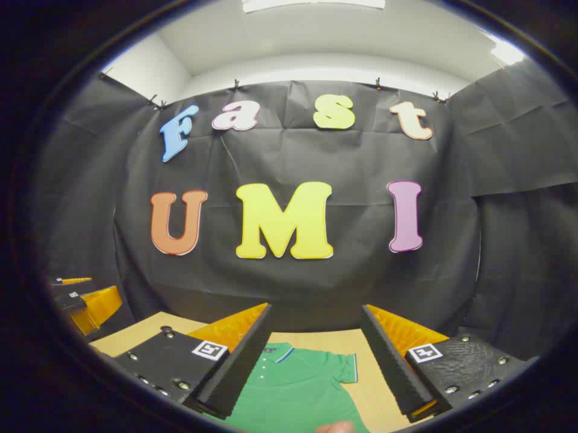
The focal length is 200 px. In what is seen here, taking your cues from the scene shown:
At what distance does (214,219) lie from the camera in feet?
2.46

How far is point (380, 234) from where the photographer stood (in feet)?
2.19

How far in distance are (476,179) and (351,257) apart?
0.76 m

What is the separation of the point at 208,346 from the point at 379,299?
76.9 centimetres

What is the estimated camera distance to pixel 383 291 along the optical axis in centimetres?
65.2

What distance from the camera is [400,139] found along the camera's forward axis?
0.74 metres

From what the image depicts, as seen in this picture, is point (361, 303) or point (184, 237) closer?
point (361, 303)

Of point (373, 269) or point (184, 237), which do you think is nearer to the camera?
point (373, 269)

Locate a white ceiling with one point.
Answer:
(324,42)

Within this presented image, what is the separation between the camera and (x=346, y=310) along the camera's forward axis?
652 millimetres

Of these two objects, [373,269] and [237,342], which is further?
[373,269]

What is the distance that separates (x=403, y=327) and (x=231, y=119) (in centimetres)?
105.6

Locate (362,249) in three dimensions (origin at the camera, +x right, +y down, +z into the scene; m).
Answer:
(0.270, 0.138, 0.669)

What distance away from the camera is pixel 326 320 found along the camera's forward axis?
652mm

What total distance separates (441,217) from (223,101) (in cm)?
129.3

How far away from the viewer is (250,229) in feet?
2.38

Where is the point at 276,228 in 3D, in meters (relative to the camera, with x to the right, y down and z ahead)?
(-0.049, 0.049, 0.719)

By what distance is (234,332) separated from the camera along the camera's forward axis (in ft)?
0.31
